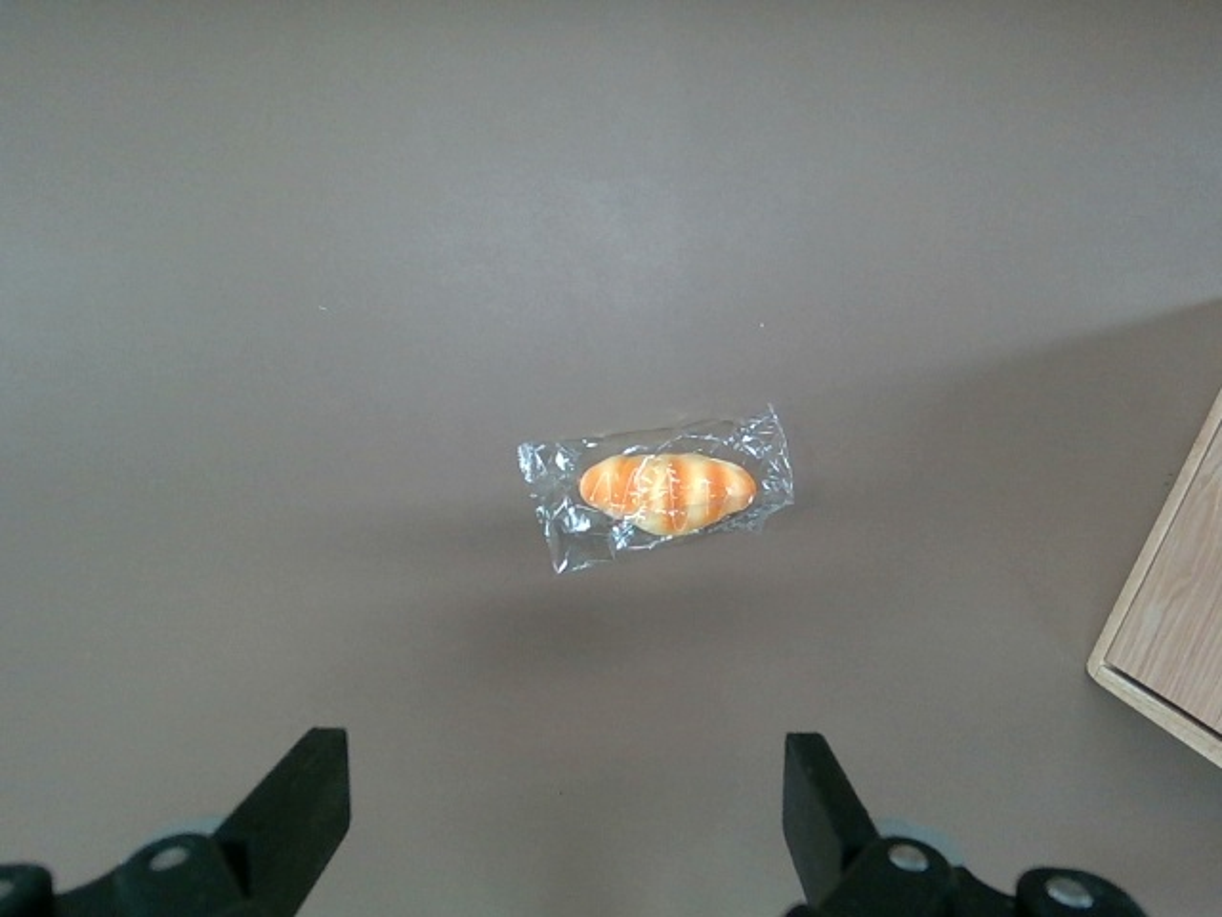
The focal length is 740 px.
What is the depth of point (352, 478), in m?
0.567
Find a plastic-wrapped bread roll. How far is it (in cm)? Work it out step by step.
Position in the image: (659, 491)
Opposite edges: (581, 495), (755, 495)
Span in pixels = 755 - 581 = 174 px
True span: about 13.1 cm
Distance from the camera = focal length * true span / span in pixels = 740 * 13.1 / 174 = 55.7 cm
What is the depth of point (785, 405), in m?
0.567
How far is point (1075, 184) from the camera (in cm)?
54.6
